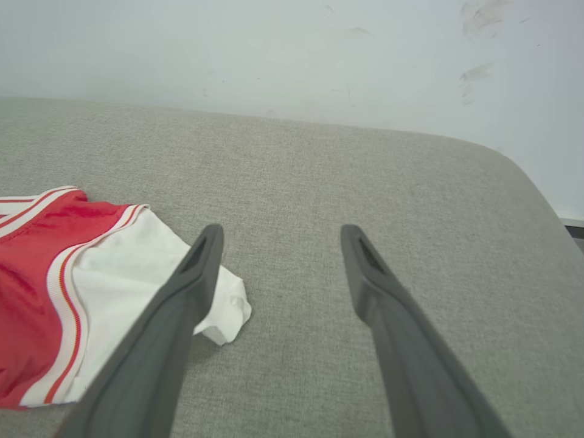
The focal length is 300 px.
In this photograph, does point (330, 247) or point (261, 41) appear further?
point (261, 41)

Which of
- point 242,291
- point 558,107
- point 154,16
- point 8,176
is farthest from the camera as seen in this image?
point 558,107

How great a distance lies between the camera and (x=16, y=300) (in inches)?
6.53

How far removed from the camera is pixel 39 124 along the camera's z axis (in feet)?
1.124

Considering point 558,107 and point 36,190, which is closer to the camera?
point 36,190

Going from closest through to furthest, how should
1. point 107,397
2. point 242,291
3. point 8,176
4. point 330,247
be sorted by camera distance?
1. point 107,397
2. point 242,291
3. point 330,247
4. point 8,176

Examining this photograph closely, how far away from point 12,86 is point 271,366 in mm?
802

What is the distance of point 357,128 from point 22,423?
0.421m

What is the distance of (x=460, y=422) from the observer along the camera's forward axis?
2.21 inches

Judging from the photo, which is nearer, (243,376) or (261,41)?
(243,376)

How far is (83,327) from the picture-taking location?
164mm

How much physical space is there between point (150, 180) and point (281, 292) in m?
0.169

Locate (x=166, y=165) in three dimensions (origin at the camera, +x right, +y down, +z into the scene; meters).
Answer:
(-0.128, -0.055, 0.295)

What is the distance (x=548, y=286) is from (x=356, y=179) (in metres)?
0.184

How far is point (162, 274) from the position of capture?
19.2cm

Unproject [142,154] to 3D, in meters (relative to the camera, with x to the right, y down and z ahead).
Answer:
(-0.159, -0.069, 0.306)

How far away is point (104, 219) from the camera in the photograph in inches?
9.10

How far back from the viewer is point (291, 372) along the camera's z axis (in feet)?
0.590

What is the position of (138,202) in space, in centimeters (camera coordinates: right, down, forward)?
(-13.5, -1.4, 25.5)

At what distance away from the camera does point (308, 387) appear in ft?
0.576

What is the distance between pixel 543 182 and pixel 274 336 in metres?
0.747

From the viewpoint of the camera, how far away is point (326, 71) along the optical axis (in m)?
0.525

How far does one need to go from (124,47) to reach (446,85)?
0.584 m
